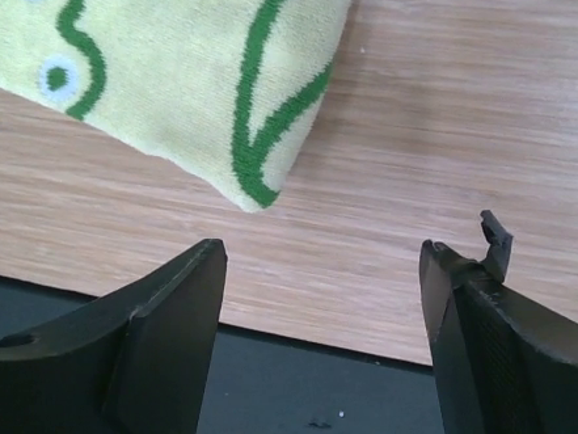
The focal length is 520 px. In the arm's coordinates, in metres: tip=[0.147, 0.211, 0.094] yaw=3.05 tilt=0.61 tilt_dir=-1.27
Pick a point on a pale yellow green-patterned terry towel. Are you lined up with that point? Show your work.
Pale yellow green-patterned terry towel: pixel (168, 12)
Going straight down, the gripper lands at: (372, 177)
Gap right in the image ≈ -0.083 m
Gap up in the image ≈ 0.068 m
Image right, in the arm's axes = (cos(yaw), sin(yaw)) = (cos(3.05), sin(3.05)) = (-0.996, 0.091)
Image up, in the arm's axes = (-sin(yaw), cos(yaw)) = (-0.091, -0.996)
Move = gap right * image right + gap up * image up = -0.083 * (-0.996, 0.091) + 0.068 * (-0.091, -0.996) = (0.076, -0.075) m
Goal = tip + move = (0.147, 0.211) + (0.076, -0.075) = (0.223, 0.136) m
Length of the move = sqrt(0.076^2 + (-0.075)^2) = 0.107 m
Lined up (within 0.02 m)? 0.107 >= 0.02, so no
